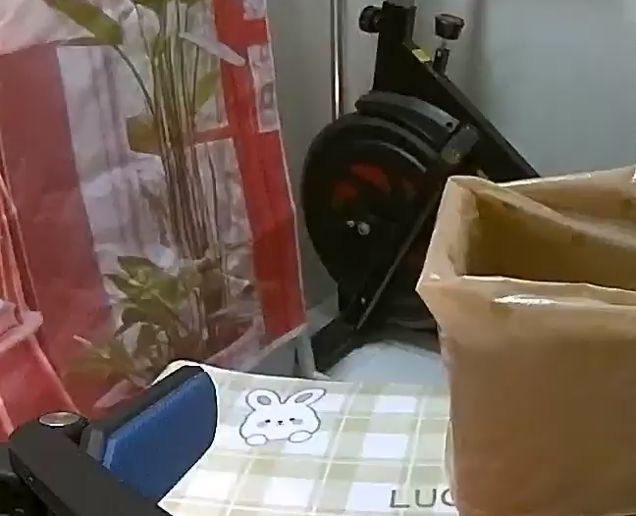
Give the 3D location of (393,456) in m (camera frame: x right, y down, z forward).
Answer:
(0.057, 0.160, 0.575)

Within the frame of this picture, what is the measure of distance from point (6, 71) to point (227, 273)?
1.691 ft

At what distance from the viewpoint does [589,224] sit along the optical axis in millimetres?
482

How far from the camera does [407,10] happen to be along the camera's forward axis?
4.301 feet

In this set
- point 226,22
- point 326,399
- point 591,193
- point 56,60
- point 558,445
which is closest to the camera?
point 558,445

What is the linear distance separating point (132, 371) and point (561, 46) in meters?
1.045

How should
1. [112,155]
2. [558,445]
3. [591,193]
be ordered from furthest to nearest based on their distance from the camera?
[112,155], [591,193], [558,445]

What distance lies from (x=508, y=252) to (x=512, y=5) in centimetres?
113.7

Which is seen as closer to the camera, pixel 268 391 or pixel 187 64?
pixel 268 391

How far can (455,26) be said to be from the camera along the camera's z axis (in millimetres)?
1259

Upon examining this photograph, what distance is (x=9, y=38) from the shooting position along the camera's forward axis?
871mm

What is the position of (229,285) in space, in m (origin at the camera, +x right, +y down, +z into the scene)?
(-0.152, 0.048, 1.246)

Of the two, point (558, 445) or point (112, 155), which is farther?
point (112, 155)

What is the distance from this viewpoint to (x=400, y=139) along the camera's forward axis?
1381 mm

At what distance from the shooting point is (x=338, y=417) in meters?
0.635

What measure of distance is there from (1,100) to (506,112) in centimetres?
108.1

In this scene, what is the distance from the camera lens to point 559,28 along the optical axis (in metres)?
1.399

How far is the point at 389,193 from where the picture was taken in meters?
1.457

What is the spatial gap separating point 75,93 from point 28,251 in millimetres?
224

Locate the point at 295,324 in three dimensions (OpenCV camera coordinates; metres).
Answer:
(-0.043, 0.125, 1.386)

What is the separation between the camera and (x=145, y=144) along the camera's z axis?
1074 mm

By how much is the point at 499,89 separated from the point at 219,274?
2.506 feet

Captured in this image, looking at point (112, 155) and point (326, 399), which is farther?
point (112, 155)
